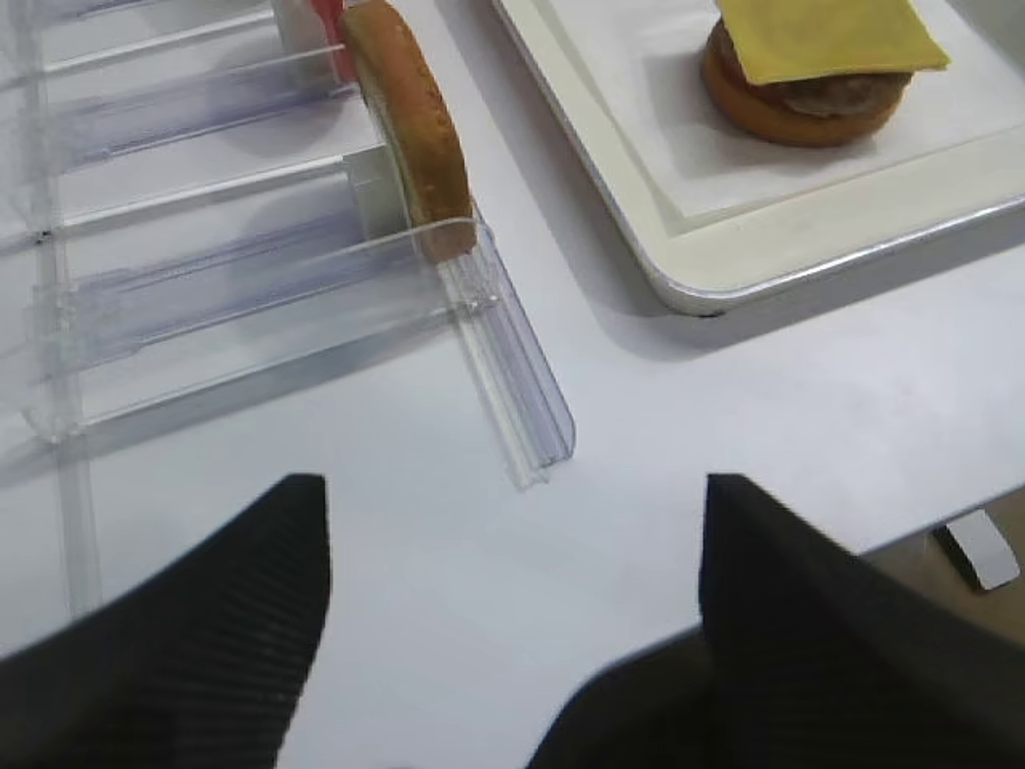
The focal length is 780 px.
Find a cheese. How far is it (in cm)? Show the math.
Location: (785, 39)
Edges: (734, 42), (934, 42)
Size in the image = 934 - 734 = 200 px
True size ~ 8.9 cm
Distance from the camera = focal length * true size / size in the image = 780 * 8.9 / 200 = 34.7 cm
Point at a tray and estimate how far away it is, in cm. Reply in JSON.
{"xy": [707, 265], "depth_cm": 32.4}
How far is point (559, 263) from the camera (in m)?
0.338
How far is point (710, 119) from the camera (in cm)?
37.7
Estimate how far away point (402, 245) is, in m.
0.336
